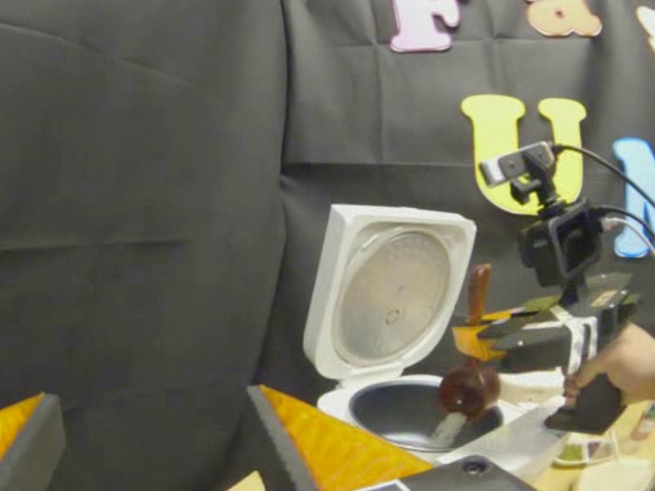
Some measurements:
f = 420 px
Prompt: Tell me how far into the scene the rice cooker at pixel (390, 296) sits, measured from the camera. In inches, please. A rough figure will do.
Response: Around 23 inches.

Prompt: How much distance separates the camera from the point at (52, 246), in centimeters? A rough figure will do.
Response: The camera is 56 centimeters from the point at (52, 246).

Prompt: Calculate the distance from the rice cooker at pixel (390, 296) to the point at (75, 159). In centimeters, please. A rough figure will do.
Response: Around 57 centimeters.

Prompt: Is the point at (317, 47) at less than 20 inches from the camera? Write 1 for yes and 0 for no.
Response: 0

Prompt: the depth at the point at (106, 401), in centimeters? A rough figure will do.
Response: It's about 70 centimeters away.

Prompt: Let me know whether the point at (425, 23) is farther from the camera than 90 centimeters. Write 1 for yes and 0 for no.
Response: 1

